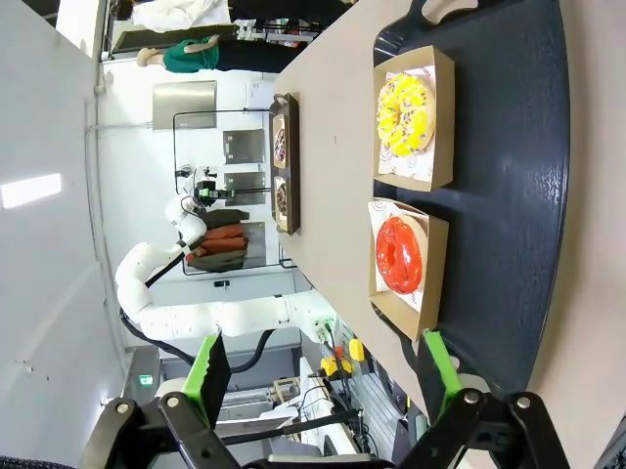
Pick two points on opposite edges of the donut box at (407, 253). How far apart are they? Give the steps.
Real span ≈ 14.9 cm
Endpoints: (407, 205), (407, 335)
Span in pixels = 335 − 205 = 130 px
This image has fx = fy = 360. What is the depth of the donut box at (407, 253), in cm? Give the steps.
Distance from the camera = focal length × real span / span in pixels = 360 × 14.9 / 130 = 41.3 cm
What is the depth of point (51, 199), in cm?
258.1
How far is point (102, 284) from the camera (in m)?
3.84
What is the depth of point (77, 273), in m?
3.15
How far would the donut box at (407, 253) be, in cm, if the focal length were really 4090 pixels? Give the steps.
Distance from the camera = focal length × real span / span in pixels = 4090 × 14.9 / 130 = 468.8 cm
